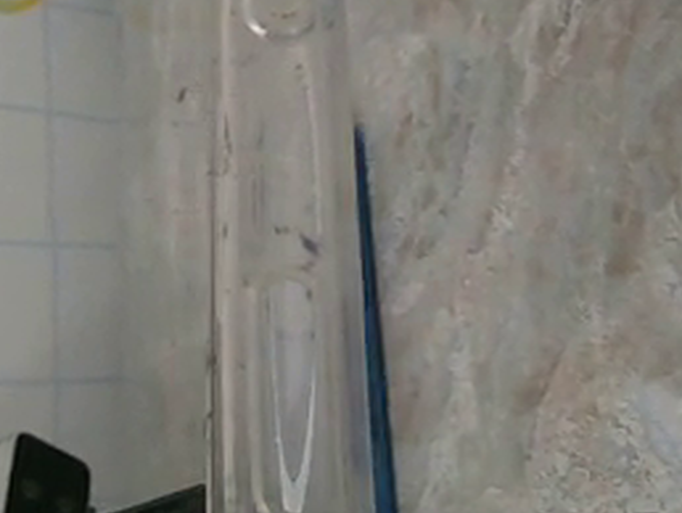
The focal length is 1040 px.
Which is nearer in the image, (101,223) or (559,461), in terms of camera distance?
(559,461)

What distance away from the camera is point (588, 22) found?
0.24 m

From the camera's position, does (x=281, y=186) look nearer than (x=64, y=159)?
Yes

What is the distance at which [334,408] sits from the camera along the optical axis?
0.08 meters

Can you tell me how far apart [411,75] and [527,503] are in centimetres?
12.8

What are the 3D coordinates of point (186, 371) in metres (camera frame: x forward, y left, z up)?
(0.469, 0.071, -0.052)

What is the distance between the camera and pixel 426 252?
11.53 inches

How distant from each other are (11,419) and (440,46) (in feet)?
1.32

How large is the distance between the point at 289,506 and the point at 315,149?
1.19 inches

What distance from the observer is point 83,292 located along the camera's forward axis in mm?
634

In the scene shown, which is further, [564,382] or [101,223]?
[101,223]

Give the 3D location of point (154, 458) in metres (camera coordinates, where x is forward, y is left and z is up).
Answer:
(0.505, 0.092, -0.099)

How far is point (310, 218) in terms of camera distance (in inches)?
3.45

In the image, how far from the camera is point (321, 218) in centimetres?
8.8

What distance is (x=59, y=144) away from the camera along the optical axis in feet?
2.14

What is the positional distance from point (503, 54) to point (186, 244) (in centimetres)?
24.3

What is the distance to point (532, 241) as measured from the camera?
0.826ft
